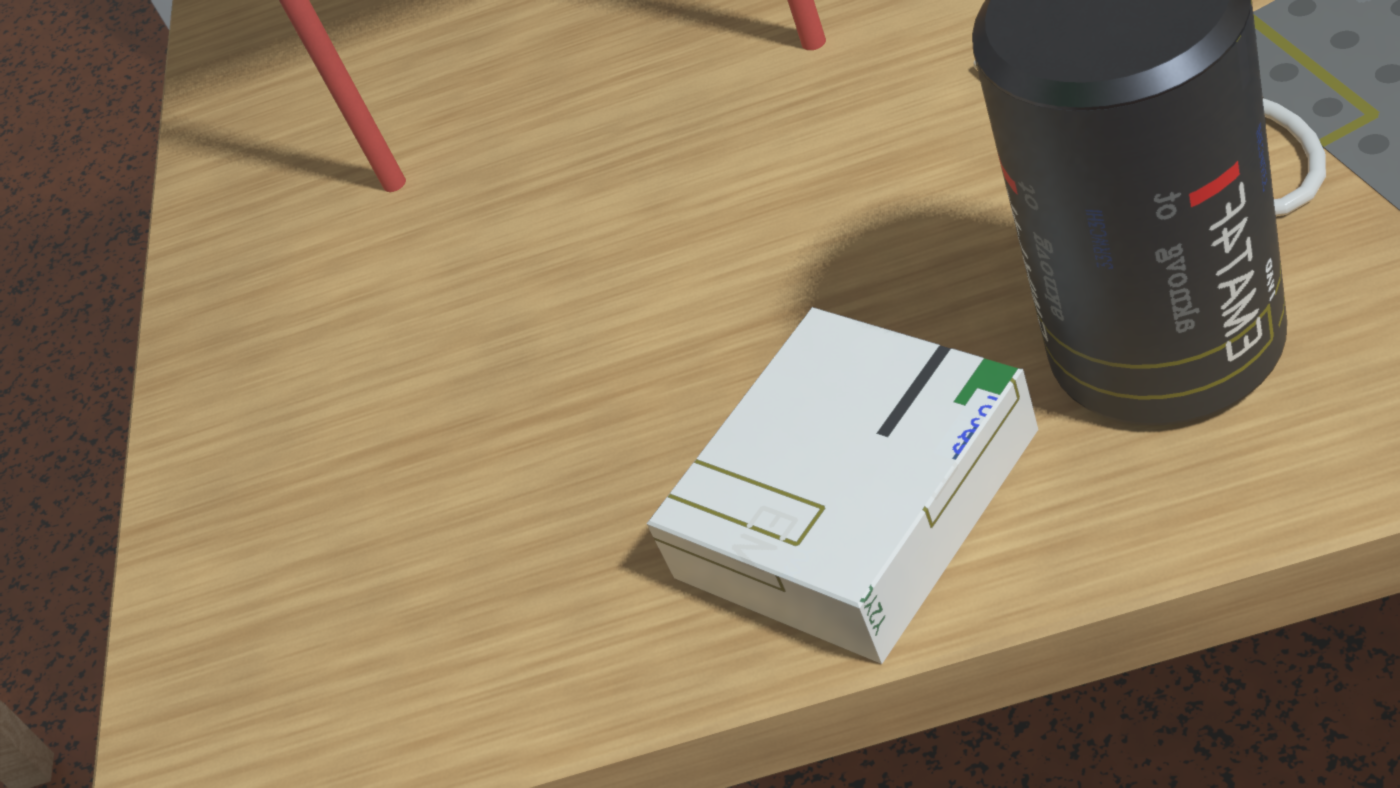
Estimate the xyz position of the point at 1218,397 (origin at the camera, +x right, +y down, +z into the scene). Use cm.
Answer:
(13.8, 0.1, 51.5)

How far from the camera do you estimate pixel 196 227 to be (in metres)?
0.721

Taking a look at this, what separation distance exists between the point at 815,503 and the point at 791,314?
4.08 inches

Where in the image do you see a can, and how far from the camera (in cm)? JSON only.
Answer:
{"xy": [1139, 197], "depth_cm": 46.1}

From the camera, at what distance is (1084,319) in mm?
501

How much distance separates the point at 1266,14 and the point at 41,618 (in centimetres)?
164.0

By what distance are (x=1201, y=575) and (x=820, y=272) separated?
169 mm

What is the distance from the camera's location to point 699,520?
0.517m

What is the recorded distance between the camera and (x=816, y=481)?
514mm

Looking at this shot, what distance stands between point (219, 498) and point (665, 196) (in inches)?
6.99

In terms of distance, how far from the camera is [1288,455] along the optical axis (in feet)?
1.667

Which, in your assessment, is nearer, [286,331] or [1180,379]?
[1180,379]

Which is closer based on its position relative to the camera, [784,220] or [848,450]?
[848,450]

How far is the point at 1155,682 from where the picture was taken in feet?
5.082

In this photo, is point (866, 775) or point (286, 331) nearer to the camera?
point (286, 331)

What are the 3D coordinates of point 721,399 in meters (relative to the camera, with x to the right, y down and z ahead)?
(0.006, 0.002, 0.582)

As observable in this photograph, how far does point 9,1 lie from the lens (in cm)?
287.8

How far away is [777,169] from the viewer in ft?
2.118
